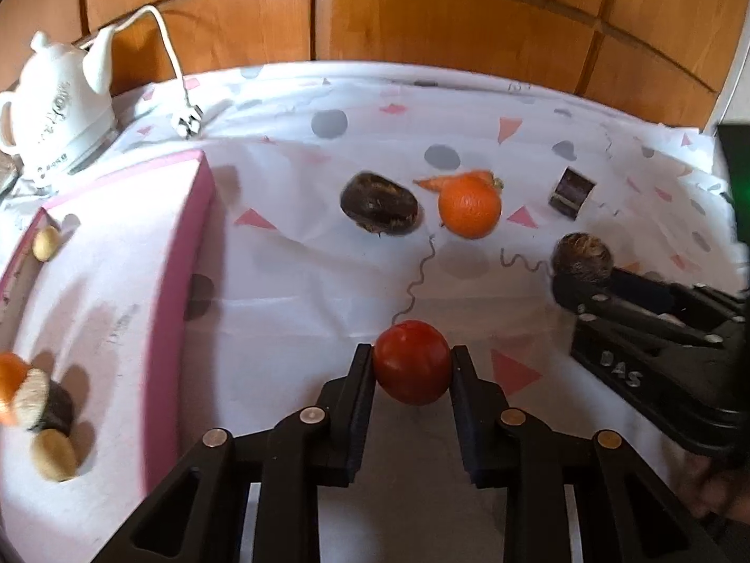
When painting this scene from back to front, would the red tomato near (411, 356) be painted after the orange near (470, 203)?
Yes.
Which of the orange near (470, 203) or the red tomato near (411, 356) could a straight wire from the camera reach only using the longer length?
The orange.
